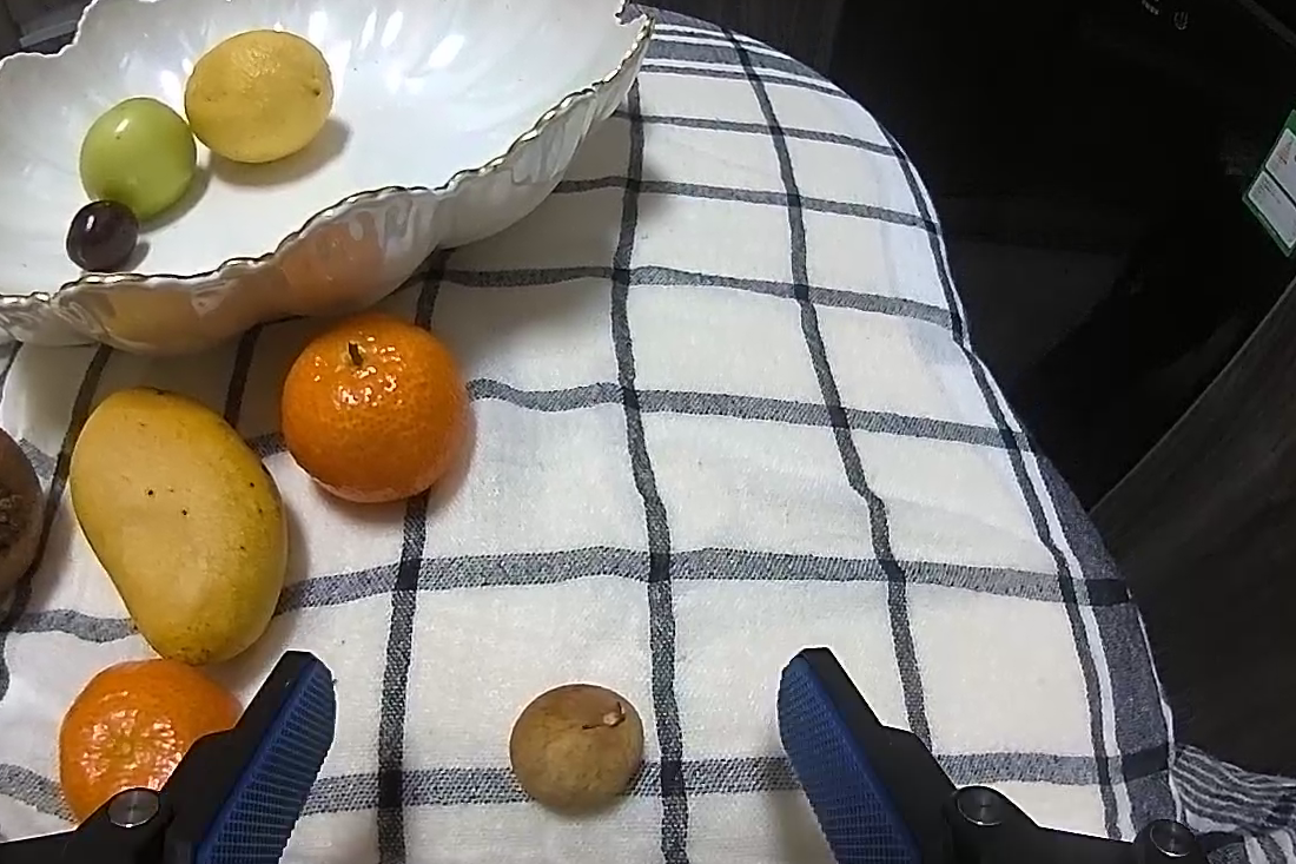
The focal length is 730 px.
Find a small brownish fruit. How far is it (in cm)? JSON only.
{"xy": [580, 736], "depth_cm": 13.2}
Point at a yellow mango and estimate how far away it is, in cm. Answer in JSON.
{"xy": [174, 507], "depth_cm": 14.8}
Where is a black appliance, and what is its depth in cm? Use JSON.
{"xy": [1077, 151], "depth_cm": 39.2}
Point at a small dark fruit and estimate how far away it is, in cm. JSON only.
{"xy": [103, 236], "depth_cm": 21.4}
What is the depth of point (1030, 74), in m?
0.403
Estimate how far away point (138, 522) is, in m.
0.146
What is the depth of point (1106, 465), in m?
0.417
